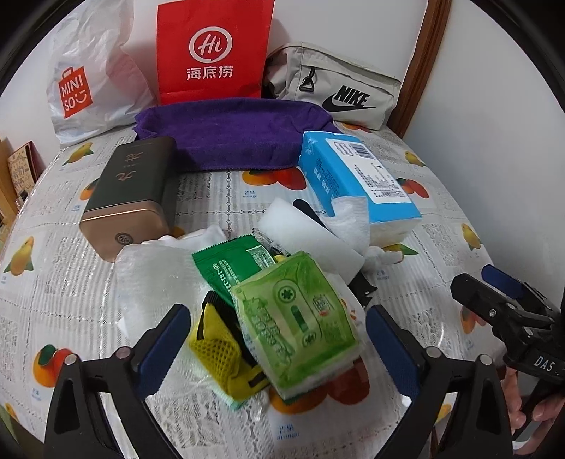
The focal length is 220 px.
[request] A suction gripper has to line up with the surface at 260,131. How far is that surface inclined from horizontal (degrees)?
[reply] 3°
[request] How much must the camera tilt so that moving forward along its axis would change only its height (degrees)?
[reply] 41°
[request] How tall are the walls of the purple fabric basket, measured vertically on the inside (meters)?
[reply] 0.032 m
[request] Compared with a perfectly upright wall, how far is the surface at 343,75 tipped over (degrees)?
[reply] 30°
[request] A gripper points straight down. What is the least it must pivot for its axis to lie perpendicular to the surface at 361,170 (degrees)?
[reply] 2°
